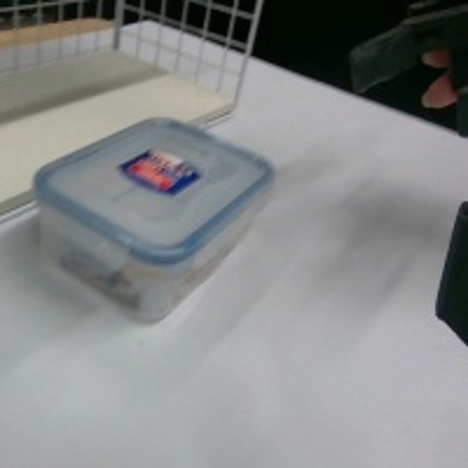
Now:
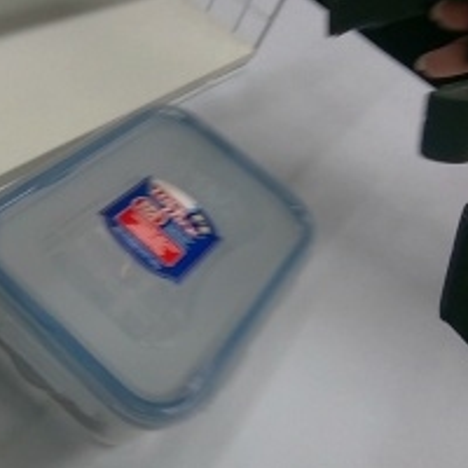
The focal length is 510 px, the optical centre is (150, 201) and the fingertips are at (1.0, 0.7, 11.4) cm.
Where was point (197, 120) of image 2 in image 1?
[181, 124]
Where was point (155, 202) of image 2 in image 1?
[154, 160]
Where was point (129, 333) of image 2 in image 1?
[143, 218]
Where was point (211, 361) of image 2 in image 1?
[200, 231]
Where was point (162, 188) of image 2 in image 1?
[158, 154]
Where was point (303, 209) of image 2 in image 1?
[265, 162]
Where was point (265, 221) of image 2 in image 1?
[236, 168]
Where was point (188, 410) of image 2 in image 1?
[186, 251]
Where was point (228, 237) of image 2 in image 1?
[207, 175]
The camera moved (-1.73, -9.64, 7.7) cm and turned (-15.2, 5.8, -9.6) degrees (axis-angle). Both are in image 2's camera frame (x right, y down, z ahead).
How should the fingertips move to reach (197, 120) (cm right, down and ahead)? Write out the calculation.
Match in image 1: (181, 124)
Lens distortion: small
Without the rotation = (181, 124) rotated by (15.2, -5.8, 9.6) degrees = (155, -20)
Disparity in y = -20 − 120 = -140 px
Pixels from centre = -20 − 201 = -221 px
Depth = (focal length × move down − pixels from centre × move ahead) ÷ disparity = (510 × (-9.64) − (-221) × 7.7) ÷ (-140) = (-4916.4 − (-1701.7)) ÷ (-140) = -3214.7 ÷ (-140) = 23.0 cm
Right of the camera = (x − centre x) × depth ÷ focal length = (197 − 150) × 23.0 ÷ 510 = 2.1 cm
Down from the camera = (y − centre y) × depth ÷ focal length = (120 − 201) × 23.0 ÷ 510 = -3.7 cm
From the fingertips = (right, down, depth) − fingertips = (2.1, -3.7, 23.0) − (1.0, 0.7, 11.4) = (1.1, -4.4, 11.6) cm
Between the fingers? no
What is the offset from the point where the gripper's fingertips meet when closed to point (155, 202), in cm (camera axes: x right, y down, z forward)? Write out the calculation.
Match in image 1: (154, 160)
Lens distortion: small
Without the rotation = (154, 160) rotated by (15.2, -5.8, 9.6) degrees = (120, 14)
Disparity in y = 14 − 202 = -188 px
Pixels from centre = 14 − 201 = -187 px
Depth = (focal length × move down − pixels from centre × move ahead) ÷ disparity = (510 × (-9.64) − (-187) × 7.7) ÷ (-188) = (-4916.4 − (-1439.9)) ÷ (-188) = -3476.5 ÷ (-188) = 18.5 cm
Right of the camera = (x − centre x) × depth ÷ focal length = (155 − 150) × 18.5 ÷ 510 = 0.2 cm
Down from the camera = (y − centre y) × depth ÷ focal length = (202 − 201) × 18.5 ÷ 510 = 0.0 cm
From the fingertips = (right, down, depth) − fingertips = (0.2, 0.0, 18.5) − (1.0, 0.7, 11.4) = (-0.8, -0.7, 7.1) cm
Between the fingers? no
